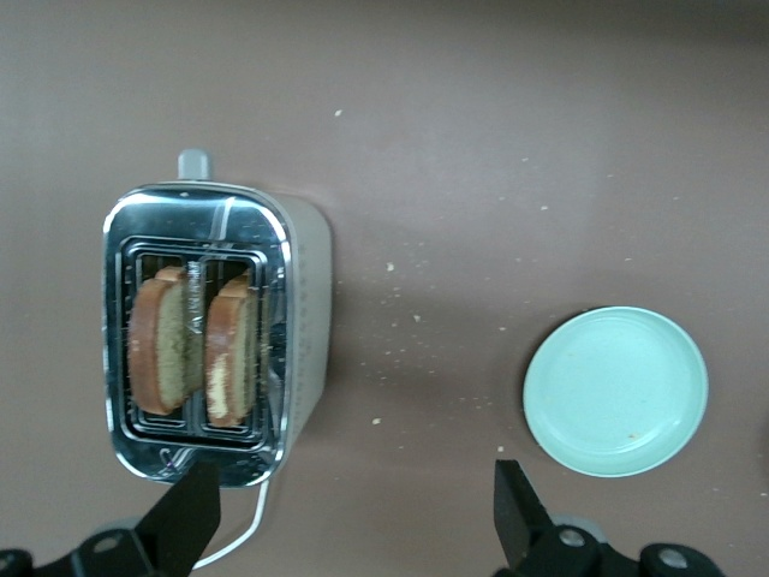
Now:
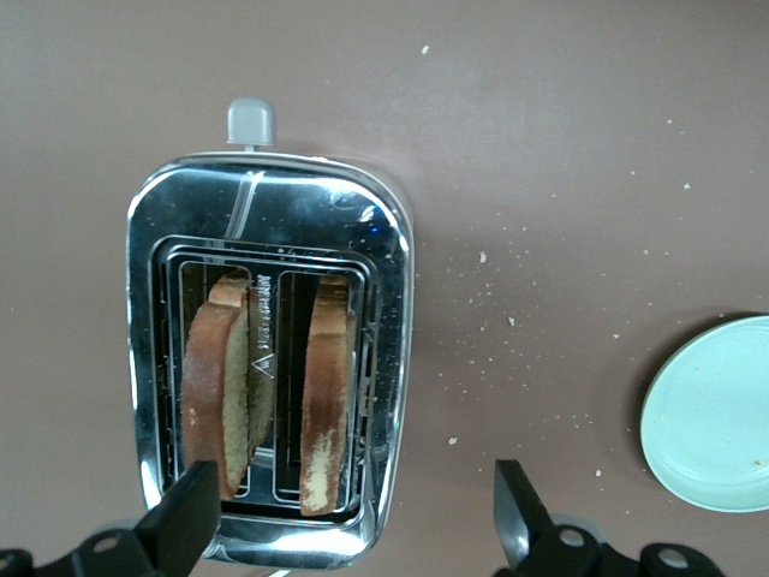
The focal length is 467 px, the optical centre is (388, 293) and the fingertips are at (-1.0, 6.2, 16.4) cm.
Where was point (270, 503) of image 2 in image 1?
[200, 432]
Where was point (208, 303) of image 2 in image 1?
[153, 278]
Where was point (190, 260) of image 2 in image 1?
[145, 252]
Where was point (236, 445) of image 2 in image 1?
[169, 376]
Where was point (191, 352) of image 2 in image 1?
[136, 304]
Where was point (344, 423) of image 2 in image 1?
[234, 351]
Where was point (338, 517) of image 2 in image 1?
[248, 445]
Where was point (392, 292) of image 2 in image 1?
[277, 271]
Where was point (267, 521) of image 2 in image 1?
[198, 445]
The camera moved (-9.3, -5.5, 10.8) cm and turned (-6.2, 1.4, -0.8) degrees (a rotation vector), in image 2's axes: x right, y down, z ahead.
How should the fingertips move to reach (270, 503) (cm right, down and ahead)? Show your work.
Same point in image 1: (200, 432)
Lens distortion: small
With the camera's turn undone = (200, 432) rotated by (6.2, -1.4, 0.8) degrees = (190, 377)
Disparity in y = 377 - 503 = -126 px
Pixels from centre = 377 - 293 = 84 px
Depth = (focal length * move down - pixels from centre * move ahead) / disparity = (467 * (-5.5) - 84 * 10.8) / (-126) = (-2568.5 - 907.2) / (-126) = -3475.7 / (-126) = 27.6 cm
Right of the camera = (x - centre x) * depth / focal length = (270 - 388) * 27.6 / 467 = -7.0 cm
Down from the camera = (y - centre y) * depth / focal length = (503 - 293) * 27.6 / 467 = 12.4 cm
From the fingertips = (right, down, depth) - fingertips = (-7.0, 12.4, 27.6) - (-1.0, 6.2, 16.4) = (-6.0, 6.2, 11.2) cm
Between the fingers? no
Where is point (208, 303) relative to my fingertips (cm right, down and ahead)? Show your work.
Same point in image 1: (153, 278)
Lens distortion: small
With the camera's turn undone = (153, 278) rotated by (6.2, -1.4, 0.8) degrees = (137, 223)
Disparity in y = 223 - 303 = -80 px
Pixels from centre = 223 - 293 = -70 px
Depth = (focal length * move down - pixels from centre * move ahead) / disparity = (467 * (-5.5) - (-70) * 10.8) / (-80) = (-2568.5 - (-756)) / (-80) = -1812.5 / (-80) = 22.7 cm
Right of the camera = (x - centre x) * depth / focal length = (208 - 388) * 22.7 / 467 = -8.7 cm
Down from the camera = (y - centre y) * depth / focal length = (303 - 293) * 22.7 / 467 = 0.5 cm
From the fingertips = (right, down, depth) - fingertips = (-8.7, 0.5, 22.7) - (-1.0, 6.2, 16.4) = (-7.7, -5.7, 6.3) cm
Between the fingers? no
